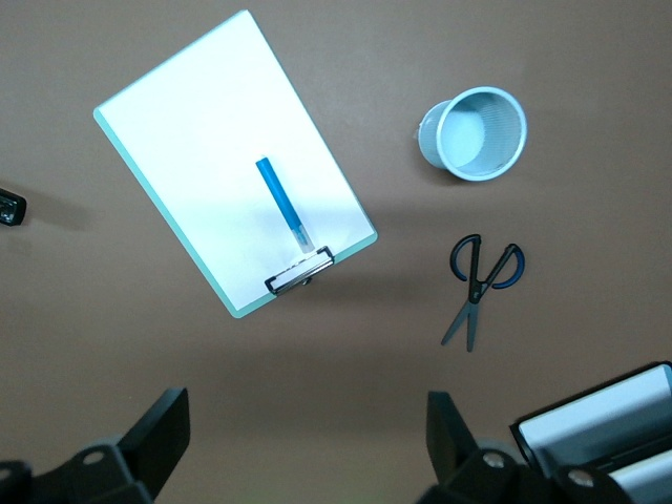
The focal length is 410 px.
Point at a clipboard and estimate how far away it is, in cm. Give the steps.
Location: (217, 109)
Endpoints: (168, 59), (302, 282)
Apparent span = √((302 - 168)² + (282 - 59)²) = 260 px
Physical span ≈ 31.0 cm
Distance = focal length · physical span / apparent span = 410 · 31.0 / 260 = 48.9 cm
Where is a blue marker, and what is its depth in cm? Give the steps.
Location: (265, 167)
Endpoints: (260, 159), (309, 251)
Apparent span = √((309 - 260)² + (251 - 159)²) = 104 px
Physical span ≈ 12.8 cm
Distance = focal length · physical span / apparent span = 410 · 12.8 / 104 = 50.5 cm
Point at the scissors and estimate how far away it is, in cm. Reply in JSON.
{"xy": [477, 288], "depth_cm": 53.9}
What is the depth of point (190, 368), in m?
0.565
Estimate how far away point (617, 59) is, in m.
0.475
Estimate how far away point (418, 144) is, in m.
0.496
